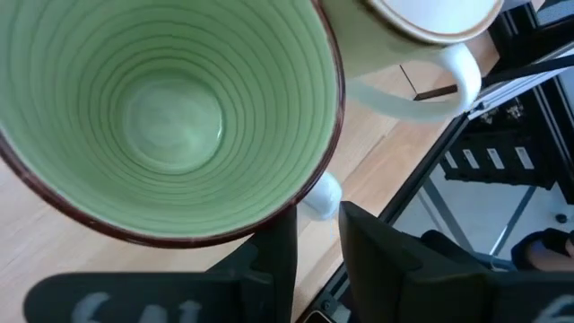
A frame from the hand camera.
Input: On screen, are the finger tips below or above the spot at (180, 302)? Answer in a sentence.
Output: The finger tips appear above the spot at (180, 302) in the picture.
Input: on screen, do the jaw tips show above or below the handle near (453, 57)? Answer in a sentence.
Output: The jaw tips appear below the handle near (453, 57) in the shot.
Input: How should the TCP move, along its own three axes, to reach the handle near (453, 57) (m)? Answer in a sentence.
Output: The arm brings its fingertips to the handle near (453, 57) by translating the gripper 0.058 metres to the right, 0.056 metres up and 0.031 metres forward.
